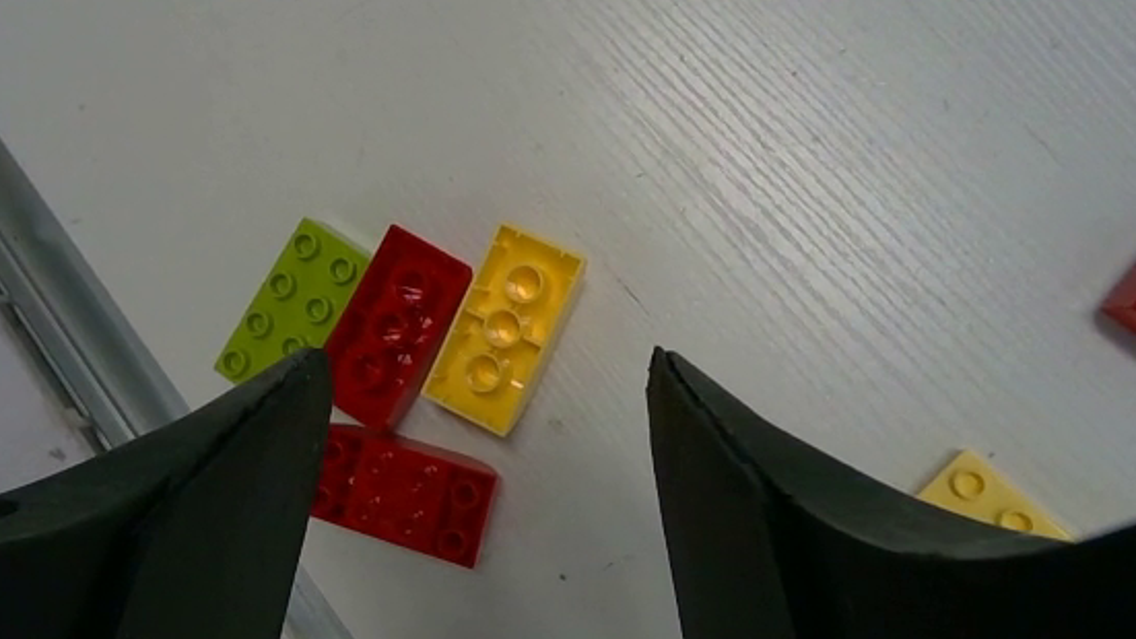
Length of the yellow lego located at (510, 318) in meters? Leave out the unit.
0.063
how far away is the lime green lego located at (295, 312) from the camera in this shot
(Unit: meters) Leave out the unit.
0.282
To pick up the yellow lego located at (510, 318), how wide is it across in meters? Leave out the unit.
0.034
